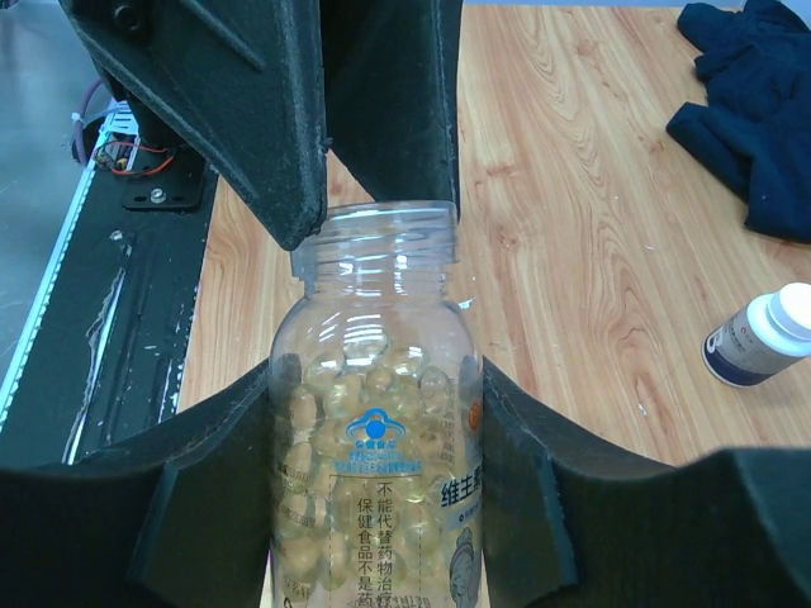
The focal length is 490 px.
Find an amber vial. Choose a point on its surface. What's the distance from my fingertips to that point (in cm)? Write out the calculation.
Where the fingertips would meet: at (380, 365), depth ~ 14.9 cm
Amber vial: at (375, 361), depth ~ 9.6 cm
Ahead = object depth - fingertip depth = 9.6 - 14.9 = -5.3 cm
Right of the fingertips ~ 0.1 cm
Down from the fingertips ~ -0.8 cm
Total distance = sqrt(ahead**2 + right**2 + down**2) = sqrt((-5.3)**2 + 0.1**2 + (-0.8)**2) = 5.4 cm
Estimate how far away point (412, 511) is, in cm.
9.8
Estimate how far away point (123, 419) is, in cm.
35.3
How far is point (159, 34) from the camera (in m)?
0.116
